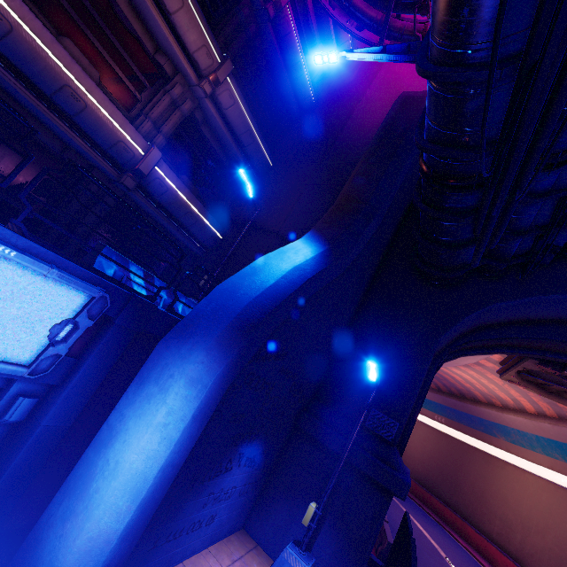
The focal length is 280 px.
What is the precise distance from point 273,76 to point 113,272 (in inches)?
532

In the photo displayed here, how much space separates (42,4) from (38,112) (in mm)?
2876

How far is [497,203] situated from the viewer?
236 cm

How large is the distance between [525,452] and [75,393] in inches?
1302

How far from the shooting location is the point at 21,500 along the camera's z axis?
16.6ft

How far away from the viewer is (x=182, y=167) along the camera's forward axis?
39.8ft

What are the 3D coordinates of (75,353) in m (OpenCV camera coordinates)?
(-3.66, 1.24, 5.00)

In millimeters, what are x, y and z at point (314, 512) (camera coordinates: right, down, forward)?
(825, 6179, 7648)

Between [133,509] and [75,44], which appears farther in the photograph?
[75,44]

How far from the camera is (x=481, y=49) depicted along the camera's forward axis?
4234 mm

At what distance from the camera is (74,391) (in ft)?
16.1

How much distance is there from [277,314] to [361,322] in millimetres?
6146

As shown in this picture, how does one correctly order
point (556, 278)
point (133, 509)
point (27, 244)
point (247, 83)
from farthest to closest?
1. point (247, 83)
2. point (556, 278)
3. point (133, 509)
4. point (27, 244)

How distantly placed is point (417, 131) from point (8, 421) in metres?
9.37

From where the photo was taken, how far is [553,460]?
850 inches

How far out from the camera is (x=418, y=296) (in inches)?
418

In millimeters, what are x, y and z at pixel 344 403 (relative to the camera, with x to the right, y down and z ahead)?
(2116, 4185, 9883)

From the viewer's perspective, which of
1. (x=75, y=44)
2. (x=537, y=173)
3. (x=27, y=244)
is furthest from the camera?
(x=75, y=44)

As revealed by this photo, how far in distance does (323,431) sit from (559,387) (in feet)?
47.5

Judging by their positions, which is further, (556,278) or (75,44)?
(556,278)

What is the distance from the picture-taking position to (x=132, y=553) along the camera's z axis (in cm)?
501

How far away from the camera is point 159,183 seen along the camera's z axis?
10.2 meters

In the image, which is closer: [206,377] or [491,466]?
[206,377]
